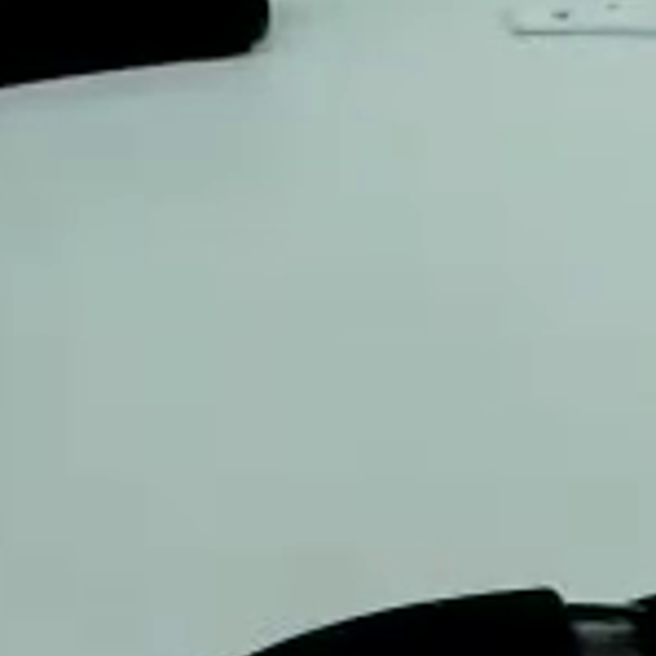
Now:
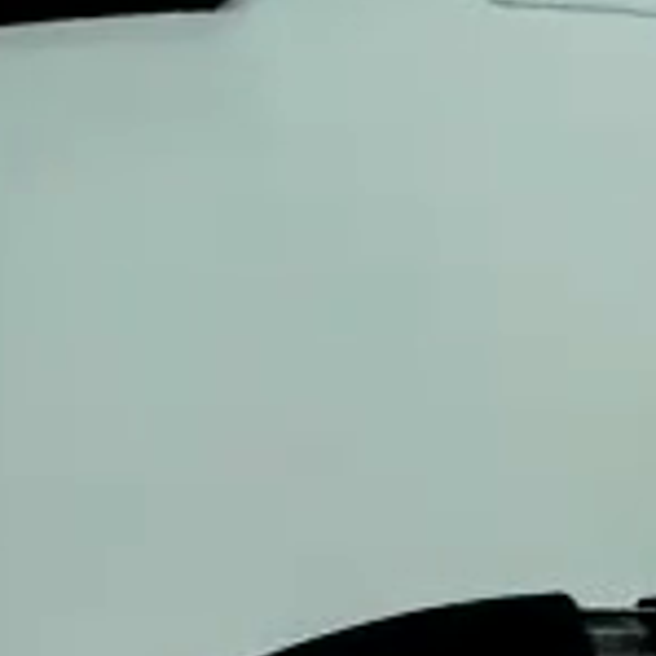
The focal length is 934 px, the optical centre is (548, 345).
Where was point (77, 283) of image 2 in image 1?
[105, 322]
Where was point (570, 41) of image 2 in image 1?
[594, 64]
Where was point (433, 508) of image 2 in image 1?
[452, 525]
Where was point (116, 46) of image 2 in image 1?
[145, 93]
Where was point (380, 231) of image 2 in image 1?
[403, 258]
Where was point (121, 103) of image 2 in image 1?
[149, 148]
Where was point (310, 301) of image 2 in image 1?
[333, 329]
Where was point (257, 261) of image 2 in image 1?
[281, 293]
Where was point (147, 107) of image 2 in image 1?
[175, 151]
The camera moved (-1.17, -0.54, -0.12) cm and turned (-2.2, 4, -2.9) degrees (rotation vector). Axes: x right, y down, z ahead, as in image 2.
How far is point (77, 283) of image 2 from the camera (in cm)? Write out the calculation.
In image 1: (105, 322)
Lens distortion: too large to triangulate
Estimated depth ≈ 24.4 cm
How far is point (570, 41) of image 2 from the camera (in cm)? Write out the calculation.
In image 1: (594, 64)
Lens distortion: too large to triangulate
Estimated depth ≈ 43.2 cm
